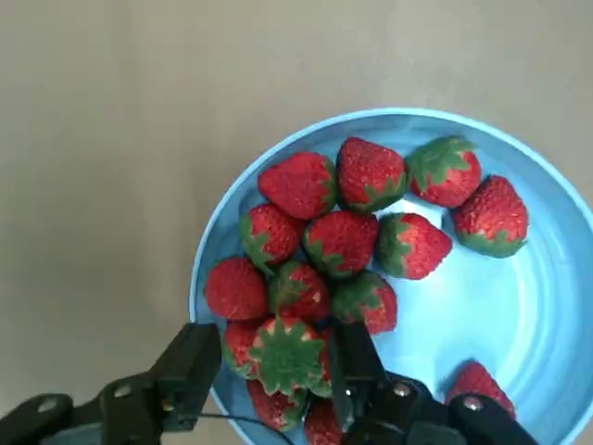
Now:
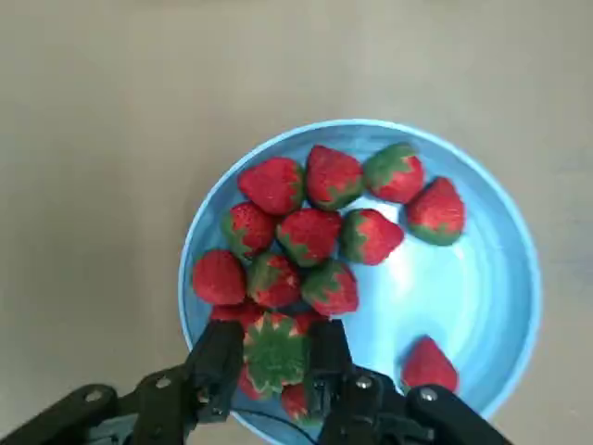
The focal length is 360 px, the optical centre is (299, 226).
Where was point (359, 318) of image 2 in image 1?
[398, 339]
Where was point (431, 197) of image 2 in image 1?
[486, 201]
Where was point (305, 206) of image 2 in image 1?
[336, 209]
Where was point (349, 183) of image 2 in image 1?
[389, 182]
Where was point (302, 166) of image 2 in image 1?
[333, 163]
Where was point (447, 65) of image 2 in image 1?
[504, 45]
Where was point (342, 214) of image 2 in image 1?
[379, 219]
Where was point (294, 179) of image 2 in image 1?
[324, 177]
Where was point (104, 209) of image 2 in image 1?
[111, 209]
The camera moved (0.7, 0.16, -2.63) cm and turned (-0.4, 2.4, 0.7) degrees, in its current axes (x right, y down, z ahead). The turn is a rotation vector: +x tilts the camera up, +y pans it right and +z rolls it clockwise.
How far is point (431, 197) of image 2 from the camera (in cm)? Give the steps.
Same point in image 1: (486, 201)
Lens distortion: small
Without the rotation = (486, 201) rotated by (0.4, -2.4, -0.7) degrees = (467, 197)
Disparity in x = 467 - 431 = 36 px
Pixels from centre = 467 - 299 = 168 px
Depth = (focal length * move right - pixels from centre * move ahead) / disparity = (360 * 0.7 - 168 * (-2.63)) / 36 = (252 - (-441.84)) / 36 = 693.84 / 36 = 19.3 cm
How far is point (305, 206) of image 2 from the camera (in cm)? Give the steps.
Same point in image 1: (336, 209)
Lens distortion: small
Without the rotation = (336, 209) rotated by (0.4, -2.4, -0.7) degrees = (321, 206)
Disparity in x = 321 - 305 = 16 px
Pixels from centre = 321 - 299 = 22 px
Depth = (focal length * move right - pixels from centre * move ahead) / disparity = (360 * 0.7 - 22 * (-2.63)) / 16 = (252 - (-57.86)) / 16 = 309.86 / 16 = 19.4 cm
